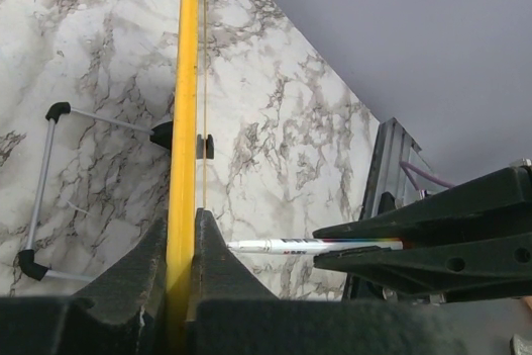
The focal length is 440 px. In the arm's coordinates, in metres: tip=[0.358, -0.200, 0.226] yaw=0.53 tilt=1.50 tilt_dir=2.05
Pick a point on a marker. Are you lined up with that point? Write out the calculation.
Marker: pixel (260, 246)
Spot straight below the gripper: (14, 342)
Gap right in the image ≈ 0.103 m
Gap up in the image ≈ 0.046 m
Image right, in the arm's axes = (cos(yaw), sin(yaw)) = (cos(0.53), sin(0.53)) = (0.863, 0.506)
Image up, in the arm's axes = (-sin(yaw), cos(yaw)) = (-0.506, 0.863)
Move = gap right × image right + gap up × image up = 0.103 × (0.863, 0.506) + 0.046 × (-0.506, 0.863) = (0.066, 0.092) m
Target = tip + move = (0.358, -0.200) + (0.066, 0.092) = (0.424, -0.108) m
Length of the move = √(0.066² + 0.092²) = 0.113 m
Lined up (within 0.02 m)? 0.113 ≥ 0.02, so no
